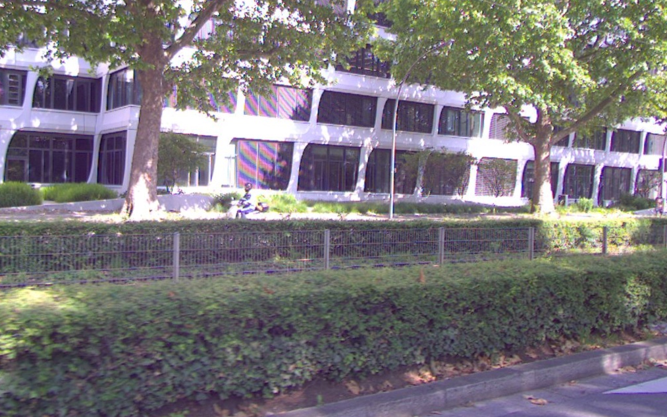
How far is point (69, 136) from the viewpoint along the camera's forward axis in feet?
128

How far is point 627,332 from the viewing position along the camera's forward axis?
7.51m

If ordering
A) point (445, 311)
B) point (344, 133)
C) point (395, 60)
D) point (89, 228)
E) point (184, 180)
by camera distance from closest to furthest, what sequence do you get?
1. point (445, 311)
2. point (89, 228)
3. point (184, 180)
4. point (395, 60)
5. point (344, 133)

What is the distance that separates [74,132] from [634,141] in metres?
54.9

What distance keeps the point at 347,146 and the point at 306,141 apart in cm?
428

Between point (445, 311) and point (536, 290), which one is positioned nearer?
point (445, 311)

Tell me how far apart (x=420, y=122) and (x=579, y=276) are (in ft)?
145

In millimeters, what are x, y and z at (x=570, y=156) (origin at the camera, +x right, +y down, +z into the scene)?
(20979, -4582, 62874)

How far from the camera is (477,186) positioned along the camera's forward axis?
5508 cm

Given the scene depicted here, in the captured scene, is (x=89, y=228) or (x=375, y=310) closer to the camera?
(x=375, y=310)

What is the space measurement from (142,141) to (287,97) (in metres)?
19.9

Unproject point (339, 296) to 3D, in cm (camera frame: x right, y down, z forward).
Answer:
(3, 64, 497)

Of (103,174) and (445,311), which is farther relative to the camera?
(103,174)

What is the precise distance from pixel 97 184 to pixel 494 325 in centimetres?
3033

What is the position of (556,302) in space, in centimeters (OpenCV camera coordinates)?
(209, 86, 667)

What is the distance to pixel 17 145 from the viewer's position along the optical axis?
36921 millimetres

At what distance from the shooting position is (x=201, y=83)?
24.5 meters

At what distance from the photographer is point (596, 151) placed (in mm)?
65256

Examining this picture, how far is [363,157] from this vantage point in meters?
46.9

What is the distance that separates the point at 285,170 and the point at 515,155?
77.2ft

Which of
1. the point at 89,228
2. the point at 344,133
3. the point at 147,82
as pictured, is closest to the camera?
the point at 89,228

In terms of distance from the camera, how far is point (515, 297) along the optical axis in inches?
246

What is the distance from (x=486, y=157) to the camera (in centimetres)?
4820
